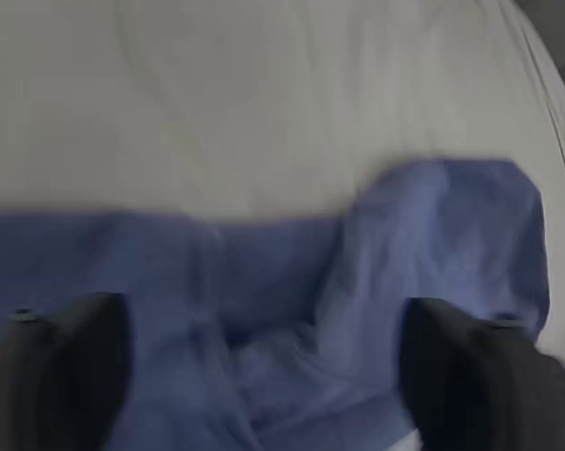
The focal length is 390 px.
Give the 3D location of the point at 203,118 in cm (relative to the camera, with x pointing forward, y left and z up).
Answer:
(22.3, 4.8, 6.3)

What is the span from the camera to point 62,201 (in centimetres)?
17.2

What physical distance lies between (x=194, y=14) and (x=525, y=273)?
308 millimetres

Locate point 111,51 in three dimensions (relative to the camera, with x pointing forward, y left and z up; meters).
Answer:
(0.199, 0.103, 0.099)

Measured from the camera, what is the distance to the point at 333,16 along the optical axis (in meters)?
0.313

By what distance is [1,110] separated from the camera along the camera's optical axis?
0.160 meters

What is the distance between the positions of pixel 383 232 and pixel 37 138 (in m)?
0.200

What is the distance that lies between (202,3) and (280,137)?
0.379 ft

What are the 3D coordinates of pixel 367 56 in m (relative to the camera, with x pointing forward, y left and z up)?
(0.321, -0.079, 0.149)

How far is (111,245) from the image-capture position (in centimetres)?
16.8

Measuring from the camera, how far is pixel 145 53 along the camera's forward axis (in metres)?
0.211

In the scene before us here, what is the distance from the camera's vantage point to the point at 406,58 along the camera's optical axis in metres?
0.353

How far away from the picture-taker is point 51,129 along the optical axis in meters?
0.174

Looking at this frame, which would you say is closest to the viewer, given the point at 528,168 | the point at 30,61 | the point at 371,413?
the point at 30,61

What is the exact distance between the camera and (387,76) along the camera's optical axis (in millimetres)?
328

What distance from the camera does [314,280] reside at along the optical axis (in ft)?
0.729

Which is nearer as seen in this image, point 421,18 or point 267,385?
point 267,385

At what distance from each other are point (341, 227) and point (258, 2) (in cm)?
18.7

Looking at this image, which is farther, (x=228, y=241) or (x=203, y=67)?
(x=203, y=67)

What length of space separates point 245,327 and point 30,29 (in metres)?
0.207

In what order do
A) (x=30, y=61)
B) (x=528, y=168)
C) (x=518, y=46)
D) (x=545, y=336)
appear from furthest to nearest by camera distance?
1. (x=518, y=46)
2. (x=528, y=168)
3. (x=545, y=336)
4. (x=30, y=61)

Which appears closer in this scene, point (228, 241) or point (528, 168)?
point (228, 241)

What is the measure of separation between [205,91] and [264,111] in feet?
0.138
